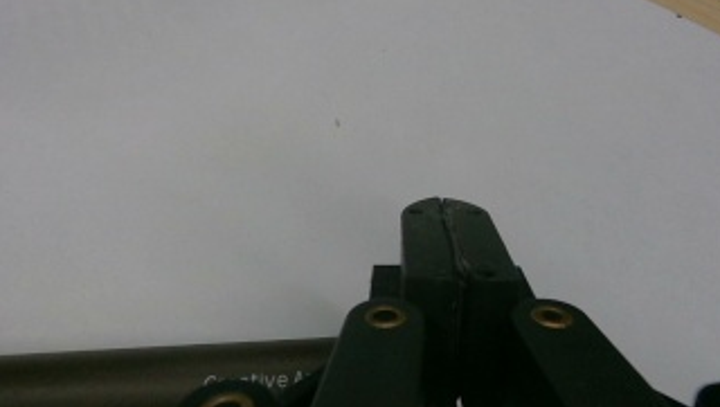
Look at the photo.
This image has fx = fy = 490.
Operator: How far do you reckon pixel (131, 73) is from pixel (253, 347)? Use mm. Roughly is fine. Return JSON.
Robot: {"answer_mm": 128}
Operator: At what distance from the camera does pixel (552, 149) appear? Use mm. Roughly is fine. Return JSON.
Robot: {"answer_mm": 175}
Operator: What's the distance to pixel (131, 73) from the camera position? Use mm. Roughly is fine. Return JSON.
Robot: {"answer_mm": 178}
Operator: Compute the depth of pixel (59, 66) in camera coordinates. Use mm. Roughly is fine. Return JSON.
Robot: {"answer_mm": 178}
